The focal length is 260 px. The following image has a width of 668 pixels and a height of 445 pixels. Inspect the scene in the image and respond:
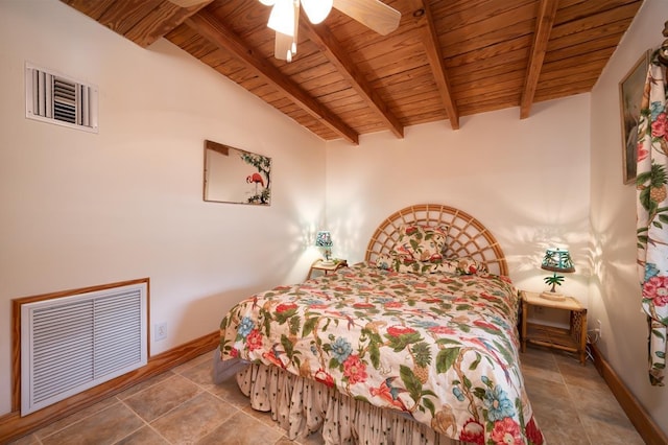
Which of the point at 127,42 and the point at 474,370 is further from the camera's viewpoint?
the point at 127,42

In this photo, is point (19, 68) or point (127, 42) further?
point (127, 42)

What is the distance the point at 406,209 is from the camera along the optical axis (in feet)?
11.1

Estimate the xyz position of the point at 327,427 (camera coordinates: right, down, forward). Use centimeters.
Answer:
(-4, 108, 138)

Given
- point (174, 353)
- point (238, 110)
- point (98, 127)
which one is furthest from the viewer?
point (238, 110)

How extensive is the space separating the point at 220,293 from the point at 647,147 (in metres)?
3.05

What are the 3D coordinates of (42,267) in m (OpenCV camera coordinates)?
(-1.68, 0.26, 1.51)

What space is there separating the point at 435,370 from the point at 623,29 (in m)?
2.54

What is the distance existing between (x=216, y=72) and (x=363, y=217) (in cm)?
237

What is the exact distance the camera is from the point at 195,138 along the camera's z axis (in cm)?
228

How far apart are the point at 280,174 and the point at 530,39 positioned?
8.34 feet

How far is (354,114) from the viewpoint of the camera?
3189 millimetres

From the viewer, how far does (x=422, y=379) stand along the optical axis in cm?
109

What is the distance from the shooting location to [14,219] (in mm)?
1421

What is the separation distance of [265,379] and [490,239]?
261 centimetres

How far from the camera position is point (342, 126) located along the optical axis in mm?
3434

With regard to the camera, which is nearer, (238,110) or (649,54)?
(649,54)

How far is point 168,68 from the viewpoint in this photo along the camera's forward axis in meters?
2.10

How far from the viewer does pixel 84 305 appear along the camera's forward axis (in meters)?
1.65

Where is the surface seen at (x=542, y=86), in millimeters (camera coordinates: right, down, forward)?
(1940, -1269, 2453)

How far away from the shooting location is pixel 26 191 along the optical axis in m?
1.46

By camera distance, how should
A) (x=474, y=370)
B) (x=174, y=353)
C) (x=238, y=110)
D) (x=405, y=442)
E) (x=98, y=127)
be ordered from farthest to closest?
(x=238, y=110), (x=174, y=353), (x=98, y=127), (x=405, y=442), (x=474, y=370)

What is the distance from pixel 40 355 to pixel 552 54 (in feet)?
13.0
